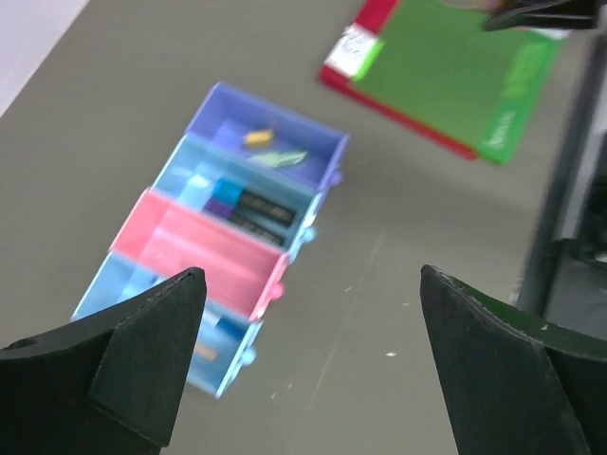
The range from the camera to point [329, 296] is 0.447 m.
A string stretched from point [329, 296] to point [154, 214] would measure 0.228 m.
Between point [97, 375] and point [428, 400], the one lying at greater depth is point [428, 400].
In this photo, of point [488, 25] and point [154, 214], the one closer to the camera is point [488, 25].
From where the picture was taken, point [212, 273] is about 0.444 m away.
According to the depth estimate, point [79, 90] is 0.499 m from the camera.
